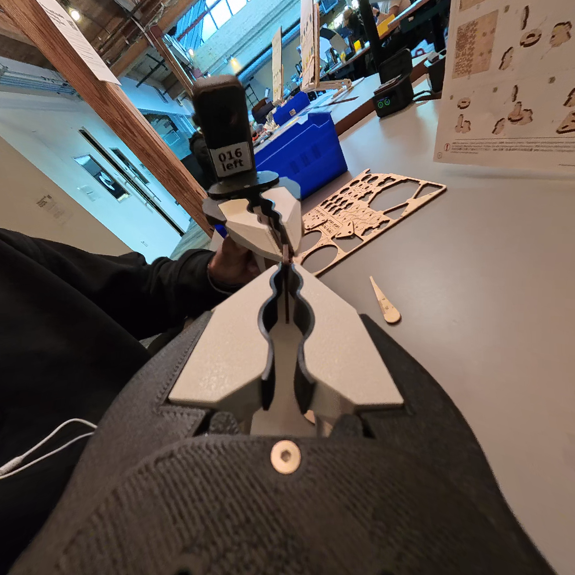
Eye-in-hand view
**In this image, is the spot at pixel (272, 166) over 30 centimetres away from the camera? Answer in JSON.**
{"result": true}

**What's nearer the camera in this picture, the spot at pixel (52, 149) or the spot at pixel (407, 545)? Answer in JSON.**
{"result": "spot at pixel (407, 545)"}

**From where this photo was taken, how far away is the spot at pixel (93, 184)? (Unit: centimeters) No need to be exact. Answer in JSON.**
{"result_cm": 383}

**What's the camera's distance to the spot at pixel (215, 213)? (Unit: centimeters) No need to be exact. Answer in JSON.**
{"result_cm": 21}

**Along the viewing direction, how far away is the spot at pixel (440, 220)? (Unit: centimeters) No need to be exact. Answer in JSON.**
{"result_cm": 24}

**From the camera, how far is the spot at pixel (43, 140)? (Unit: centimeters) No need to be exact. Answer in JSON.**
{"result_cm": 343}

